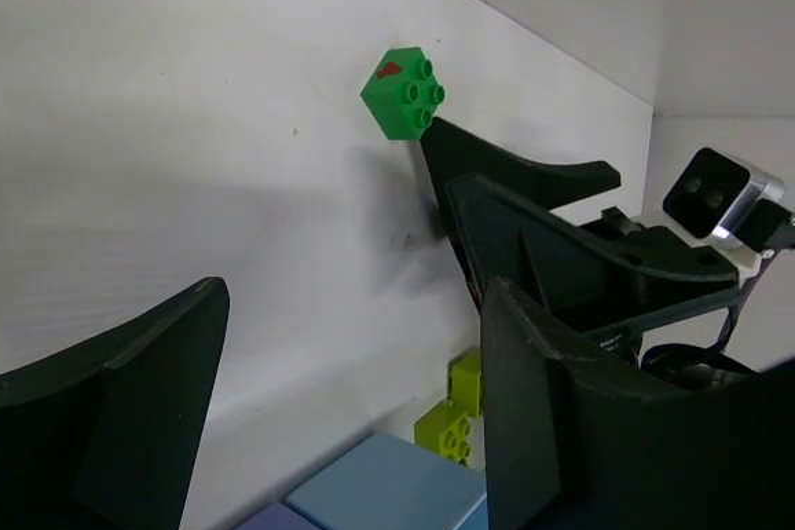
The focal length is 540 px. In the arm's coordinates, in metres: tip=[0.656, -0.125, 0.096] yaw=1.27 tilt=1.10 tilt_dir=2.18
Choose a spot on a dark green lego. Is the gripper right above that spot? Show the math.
Dark green lego: at (402, 92)
Going straight down, the gripper lands at: (185, 264)
Offset right in the picture: about 0.101 m
Offset up in the picture: about 0.071 m
Picture right, in the arm's axes = (cos(yaw), sin(yaw)) = (cos(1.27), sin(1.27)) = (0.296, 0.955)
Picture up, in the arm's axes = (-sin(yaw), cos(yaw)) = (-0.955, 0.296)
Move = offset right * picture right + offset up * picture up = 0.101 * (0.296, 0.955) + 0.071 * (-0.955, 0.296) = (-0.038, 0.117) m
New position = tip + move = (0.656, -0.125) + (-0.038, 0.117) = (0.618, -0.008) m
Distance to move = sqrt((-0.038)^2 + 0.117^2) = 0.123 m
Lined up (within 0.02 m)? 0.123 >= 0.02, so no
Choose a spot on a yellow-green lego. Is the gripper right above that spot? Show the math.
Yellow-green lego: at (442, 430)
Going straight down, the gripper lands at: (185, 264)
Offset right in the picture: about 0.165 m
Offset up in the picture: about -0.120 m
Picture right, in the arm's axes = (cos(yaw), sin(yaw)) = (cos(1.27), sin(1.27)) = (0.296, 0.955)
Picture up, in the arm's axes = (-sin(yaw), cos(yaw)) = (-0.955, 0.296)
Move = offset right * picture right + offset up * picture up = 0.165 * (0.296, 0.955) + (-0.120) * (-0.955, 0.296) = (0.163, 0.122) m
New position = tip + move = (0.656, -0.125) + (0.163, 0.122) = (0.819, -0.003) m
Distance to move = sqrt(0.163^2 + 0.122^2) = 0.204 m
Lined up (within 0.02 m)? 0.204 >= 0.02, so no
